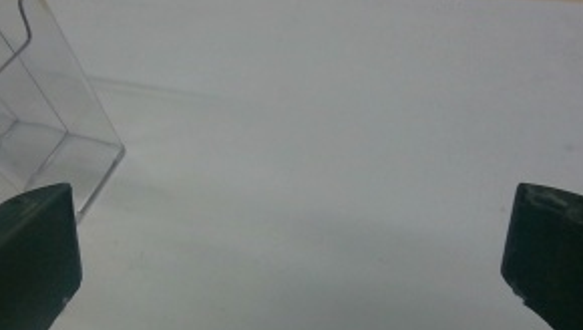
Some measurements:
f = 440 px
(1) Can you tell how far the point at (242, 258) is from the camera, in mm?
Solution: Roughly 192 millimeters.
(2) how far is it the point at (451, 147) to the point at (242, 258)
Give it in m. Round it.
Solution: 0.12 meters or so.
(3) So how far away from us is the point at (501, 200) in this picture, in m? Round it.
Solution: Estimated at 0.20 meters.
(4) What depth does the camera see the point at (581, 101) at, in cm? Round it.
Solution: Looks like 24 centimeters.
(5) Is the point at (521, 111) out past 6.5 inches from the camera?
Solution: Yes.
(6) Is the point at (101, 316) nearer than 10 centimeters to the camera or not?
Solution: No.
